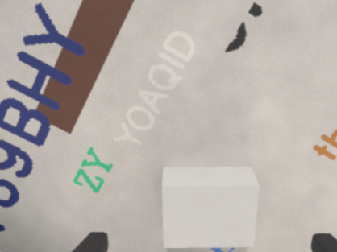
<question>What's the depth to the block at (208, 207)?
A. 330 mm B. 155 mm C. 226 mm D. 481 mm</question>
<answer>B</answer>
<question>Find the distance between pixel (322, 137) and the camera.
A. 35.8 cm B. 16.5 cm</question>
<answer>B</answer>
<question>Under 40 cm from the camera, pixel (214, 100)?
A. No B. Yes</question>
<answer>B</answer>
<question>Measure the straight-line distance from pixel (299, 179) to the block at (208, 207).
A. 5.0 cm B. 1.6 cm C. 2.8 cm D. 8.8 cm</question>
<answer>A</answer>
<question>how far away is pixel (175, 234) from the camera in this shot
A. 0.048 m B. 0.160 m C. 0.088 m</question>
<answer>B</answer>
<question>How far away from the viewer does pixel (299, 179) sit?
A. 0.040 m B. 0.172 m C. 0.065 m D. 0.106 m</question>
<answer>B</answer>
